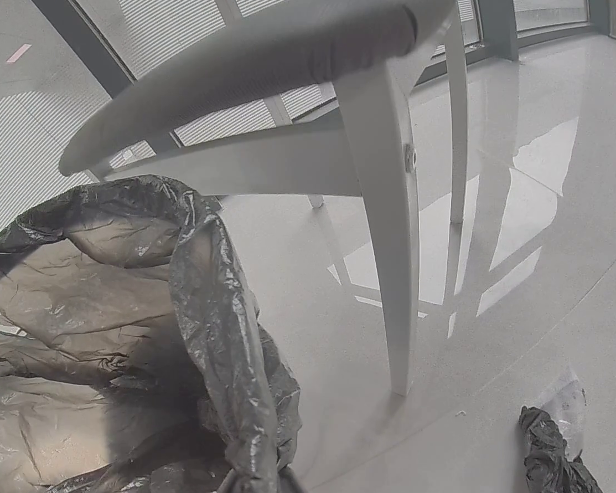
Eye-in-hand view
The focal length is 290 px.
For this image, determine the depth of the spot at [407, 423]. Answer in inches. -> 14.1
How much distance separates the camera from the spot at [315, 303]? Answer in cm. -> 55.2
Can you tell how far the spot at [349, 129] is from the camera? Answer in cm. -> 12.2
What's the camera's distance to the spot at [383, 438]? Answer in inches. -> 13.8
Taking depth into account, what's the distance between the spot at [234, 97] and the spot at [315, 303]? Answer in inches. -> 18.7
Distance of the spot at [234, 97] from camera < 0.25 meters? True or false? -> True.
